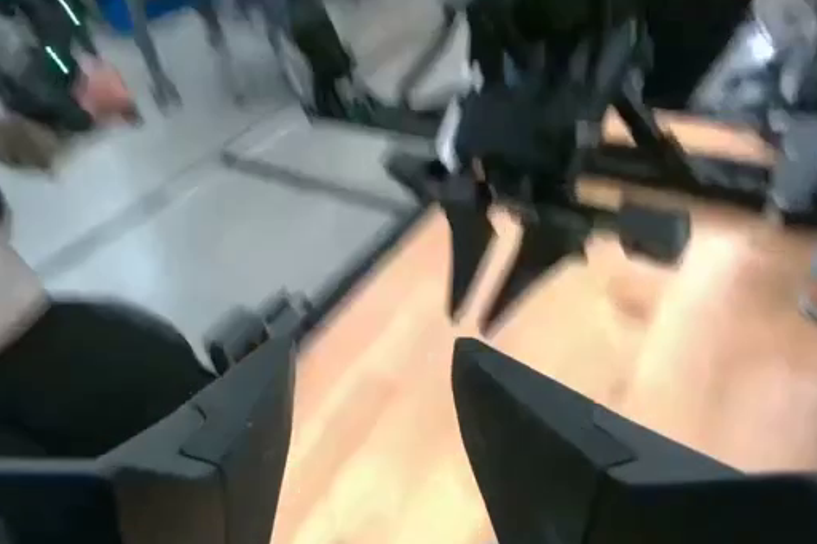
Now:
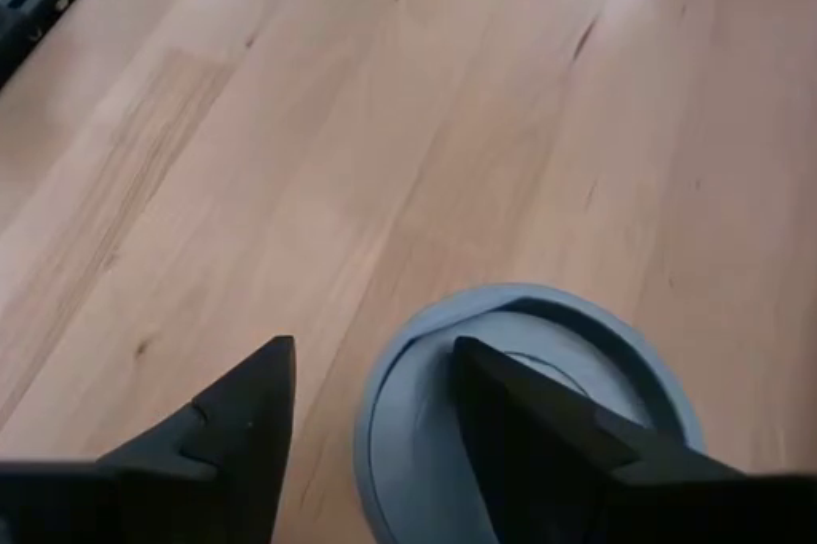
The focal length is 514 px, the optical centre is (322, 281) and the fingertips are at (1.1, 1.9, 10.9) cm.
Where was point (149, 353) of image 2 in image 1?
out of view
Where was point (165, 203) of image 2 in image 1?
[357, 464]
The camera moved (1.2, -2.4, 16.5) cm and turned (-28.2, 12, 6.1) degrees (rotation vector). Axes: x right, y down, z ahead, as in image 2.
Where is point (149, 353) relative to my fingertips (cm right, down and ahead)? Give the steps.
In image 1: out of view, so can't triangulate
Estimated depth: about 16.6 cm
Right of the camera = (x - centre x) * depth / focal length = (149 - 322) * 16.6 / 514 = -5.6 cm
Down from the camera = (y - centre y) * depth / focal length = (353 - 281) * 16.6 / 514 = 2.3 cm
Offset = (right, down, depth) - fingertips = (-5.6, 2.3, 16.6) - (1.1, 1.9, 10.9) = (-6.7, 0.4, 5.7) cm
If I closed now, would that point be between the fingertips? no
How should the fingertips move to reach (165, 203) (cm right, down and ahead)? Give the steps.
In image 1: (357, 464)
Lens distortion: small
Without the rotation = (357, 464) rotated by (28.2, -12, -6.1) degrees = (253, 204)
Parallax in x = 253 - 165 = 88 px
Pixels from centre = 253 - 322 = -69 px
Depth = (focal length * move right - pixels from centre * move ahead) / parallax = (514 * 1.2 - (-69) * 16.5) / 88 = (616.8 - (-1138.5)) / 88 = 1755.3 / 88 = 19.9 cm
Right of the camera = (x - centre x) * depth / focal length = (165 - 322) * 19.9 / 514 = -6.1 cm
Down from the camera = (y - centre y) * depth / focal length = (203 - 281) * 19.9 / 514 = -3.0 cm
Offset = (right, down, depth) - fingertips = (-6.1, -3.0, 19.9) - (1.1, 1.9, 10.9) = (-7.2, -4.9, 9.0) cm
If I closed now, would that point be between the fingertips? no
